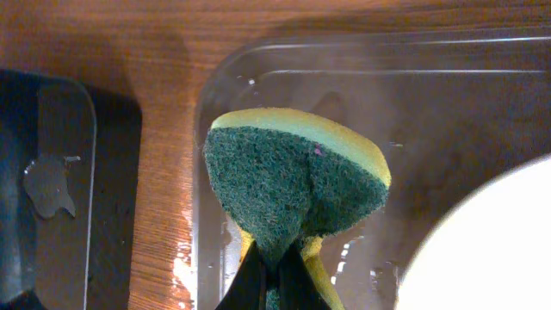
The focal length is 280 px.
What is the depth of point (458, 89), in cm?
13.5
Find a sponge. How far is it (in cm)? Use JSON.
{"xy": [299, 173], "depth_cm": 7.7}
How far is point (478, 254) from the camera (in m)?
0.138
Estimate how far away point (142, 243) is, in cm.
21.4
